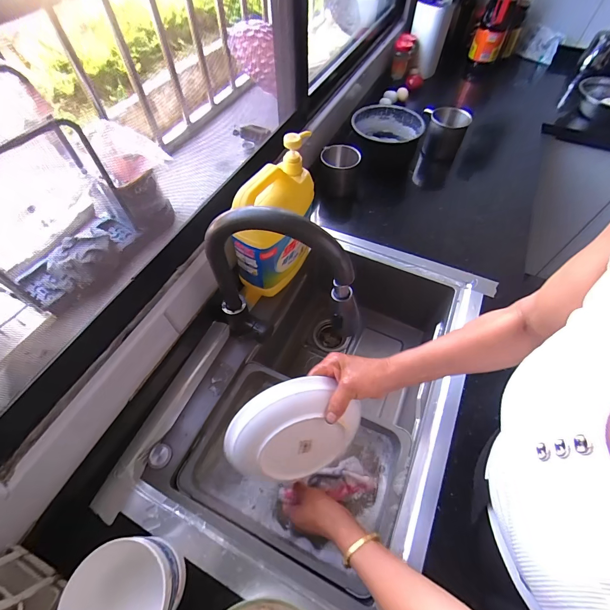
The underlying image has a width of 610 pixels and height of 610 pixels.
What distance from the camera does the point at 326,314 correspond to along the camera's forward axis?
3.041 feet

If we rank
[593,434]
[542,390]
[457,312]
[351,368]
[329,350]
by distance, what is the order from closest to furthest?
[593,434] < [542,390] < [351,368] < [457,312] < [329,350]

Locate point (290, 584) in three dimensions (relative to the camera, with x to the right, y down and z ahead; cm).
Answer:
(-2.0, 40.0, 44.8)

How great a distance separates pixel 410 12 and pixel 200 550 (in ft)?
6.010

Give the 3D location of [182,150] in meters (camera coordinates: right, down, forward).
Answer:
(-0.311, -0.389, 0.793)

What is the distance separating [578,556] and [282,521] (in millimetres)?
454

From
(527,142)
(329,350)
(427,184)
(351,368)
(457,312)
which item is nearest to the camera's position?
(351,368)

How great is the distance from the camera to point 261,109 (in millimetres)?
897

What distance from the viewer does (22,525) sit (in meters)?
0.426

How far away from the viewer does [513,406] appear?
0.967 ft

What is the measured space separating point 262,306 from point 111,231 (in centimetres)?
33.2

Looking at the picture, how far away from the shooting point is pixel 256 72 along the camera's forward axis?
84.1 cm

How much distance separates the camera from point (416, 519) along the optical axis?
19.16 inches

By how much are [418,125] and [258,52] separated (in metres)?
0.477

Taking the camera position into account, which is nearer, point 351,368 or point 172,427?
point 351,368

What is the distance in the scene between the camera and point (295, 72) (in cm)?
73.9

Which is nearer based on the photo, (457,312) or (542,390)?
(542,390)

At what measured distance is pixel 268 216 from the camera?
1.192 ft

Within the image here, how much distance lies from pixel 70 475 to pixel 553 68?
213.5 centimetres

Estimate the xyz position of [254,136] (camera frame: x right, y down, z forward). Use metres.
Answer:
(-0.127, -0.425, 0.790)

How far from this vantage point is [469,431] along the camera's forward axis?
56.0cm

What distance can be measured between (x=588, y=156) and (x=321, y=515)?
4.879 ft

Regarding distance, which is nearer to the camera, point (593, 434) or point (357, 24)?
point (593, 434)
